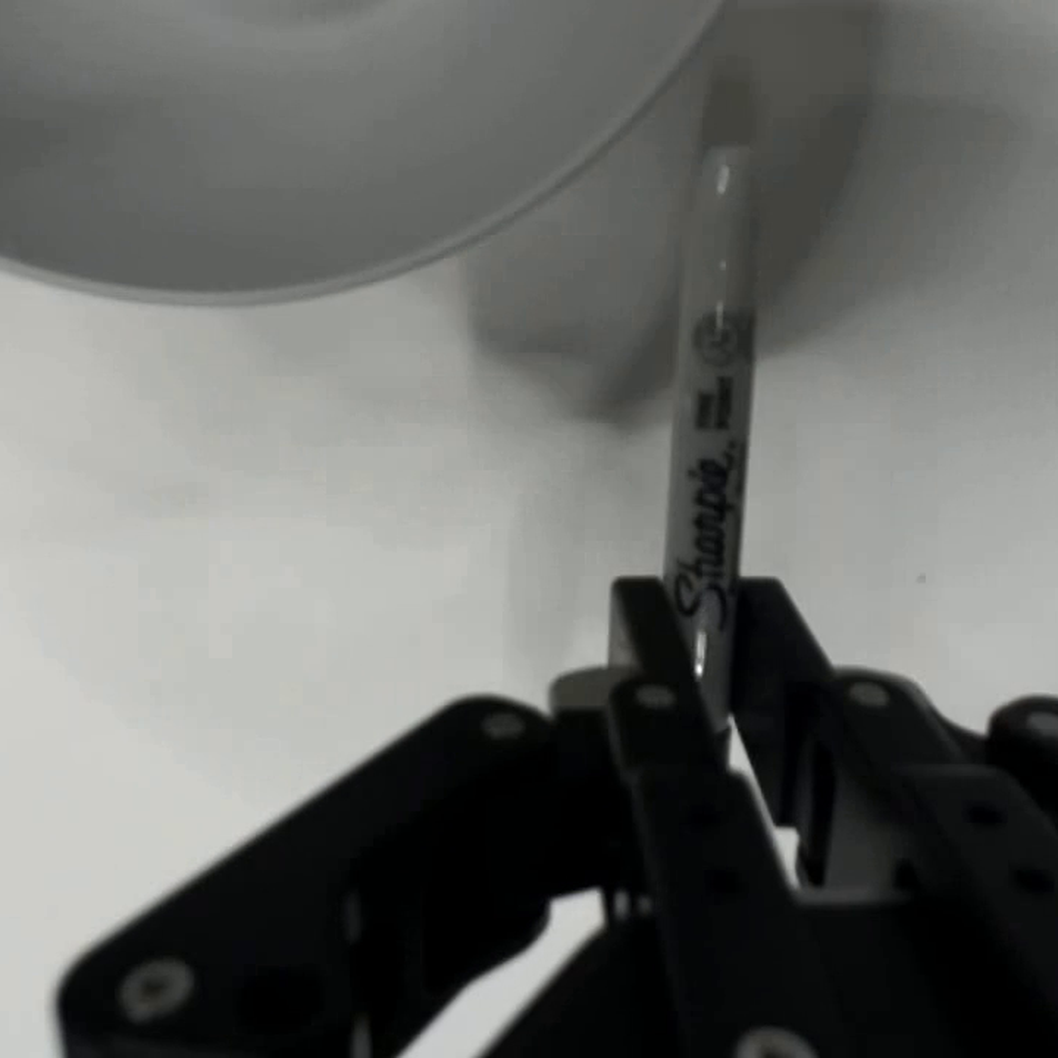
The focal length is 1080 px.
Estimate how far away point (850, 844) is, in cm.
11.6
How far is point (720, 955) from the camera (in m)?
0.078
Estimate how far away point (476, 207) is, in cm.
15.3
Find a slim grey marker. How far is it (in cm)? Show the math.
Position in the image: (716, 288)
Endpoints: (673, 434), (749, 439)
Apparent span = √((749 - 673)² + (439 - 434)²) = 76 px
Real span ≈ 1.1 cm
Depth = focal length · real span / apparent span = 1080 · 1.1 / 76 = 15.6 cm
